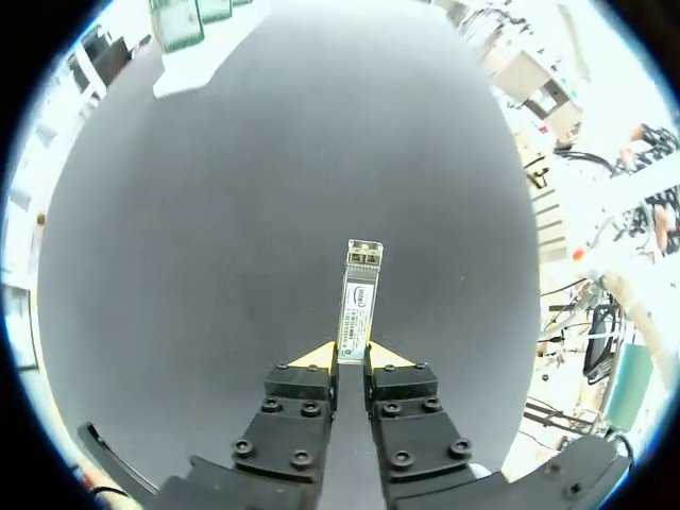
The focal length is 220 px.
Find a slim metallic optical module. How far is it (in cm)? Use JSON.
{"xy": [364, 254], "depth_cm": 9.1}
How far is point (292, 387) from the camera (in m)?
0.070
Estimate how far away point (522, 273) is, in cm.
17.2
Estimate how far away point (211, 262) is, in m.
0.124
